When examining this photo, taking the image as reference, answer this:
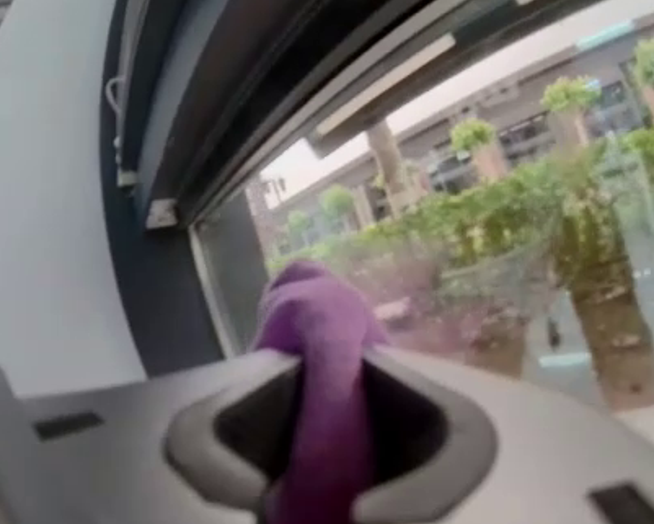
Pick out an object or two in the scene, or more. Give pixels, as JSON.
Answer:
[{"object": "window glass", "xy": [651, 209]}]

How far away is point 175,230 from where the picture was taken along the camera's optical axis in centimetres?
32.8

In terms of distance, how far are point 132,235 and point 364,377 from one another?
34.6 centimetres

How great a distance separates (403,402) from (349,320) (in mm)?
38

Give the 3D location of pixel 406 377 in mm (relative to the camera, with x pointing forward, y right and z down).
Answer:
(81, 27, 41)

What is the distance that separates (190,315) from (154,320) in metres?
0.051

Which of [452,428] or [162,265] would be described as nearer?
[452,428]

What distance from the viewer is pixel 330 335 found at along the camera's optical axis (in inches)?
3.95

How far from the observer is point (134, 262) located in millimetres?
287

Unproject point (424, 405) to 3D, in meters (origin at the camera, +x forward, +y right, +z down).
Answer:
(0.071, 0.031, 0.046)

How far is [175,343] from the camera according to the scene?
12.34 inches

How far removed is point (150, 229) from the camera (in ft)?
0.997

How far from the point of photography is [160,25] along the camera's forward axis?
8.6 cm

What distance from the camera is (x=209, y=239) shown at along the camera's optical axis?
13.58 inches

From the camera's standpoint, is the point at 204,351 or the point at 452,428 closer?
the point at 452,428

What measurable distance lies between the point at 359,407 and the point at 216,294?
0.319 metres

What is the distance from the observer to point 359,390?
3.89 inches
